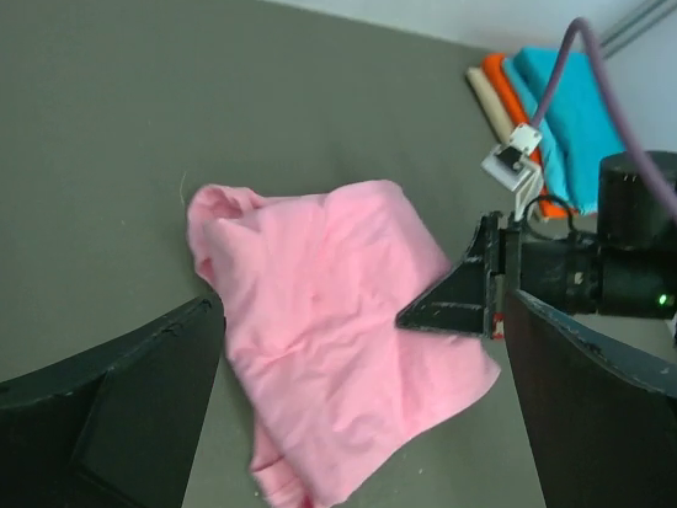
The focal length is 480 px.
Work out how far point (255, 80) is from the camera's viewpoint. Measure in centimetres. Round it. 48 centimetres
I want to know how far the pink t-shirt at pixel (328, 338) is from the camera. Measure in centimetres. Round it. 39 centimetres
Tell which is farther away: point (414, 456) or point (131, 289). Point (414, 456)
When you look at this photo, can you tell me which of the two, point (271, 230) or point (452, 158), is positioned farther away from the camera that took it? Point (452, 158)
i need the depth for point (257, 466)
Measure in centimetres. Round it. 36 centimetres
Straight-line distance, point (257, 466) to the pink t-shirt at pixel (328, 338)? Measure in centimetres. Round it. 11 centimetres
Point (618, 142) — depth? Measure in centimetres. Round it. 68 centimetres
